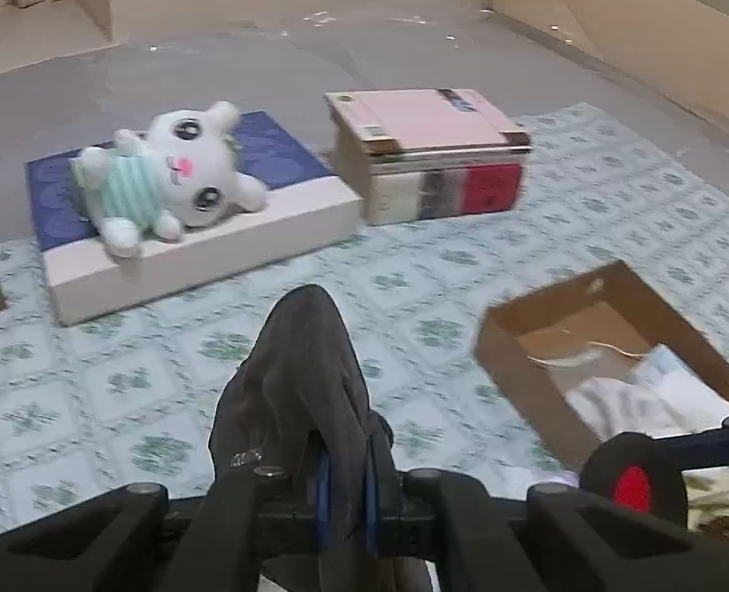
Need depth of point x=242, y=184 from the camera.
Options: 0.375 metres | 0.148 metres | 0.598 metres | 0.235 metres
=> 0.598 metres
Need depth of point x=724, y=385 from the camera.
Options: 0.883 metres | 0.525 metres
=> 0.525 metres
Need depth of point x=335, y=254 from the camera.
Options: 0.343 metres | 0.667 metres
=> 0.667 metres
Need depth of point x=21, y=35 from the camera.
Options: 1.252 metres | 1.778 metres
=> 1.252 metres
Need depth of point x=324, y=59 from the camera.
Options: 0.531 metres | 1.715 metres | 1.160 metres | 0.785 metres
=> 1.160 metres
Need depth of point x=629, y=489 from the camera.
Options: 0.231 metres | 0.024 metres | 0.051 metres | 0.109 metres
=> 0.231 metres
